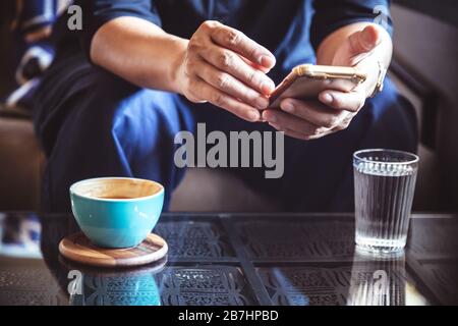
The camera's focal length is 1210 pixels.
Q1. Need to know how long the glass of water at (383, 198) is before moving on. (in m) Tell me briefly.
A1. Estimated 0.12 m.

Q2. How far does the wooden coaster extend at its longest (m)? Tell me briefly.
A2. I make the wooden coaster about 0.12 m.

Q3. How wide do my fingers need to spread to hold the turquoise ceramic cup at (116, 209) (m)? Tell me briefly.
A3. It's about 0.10 m across.

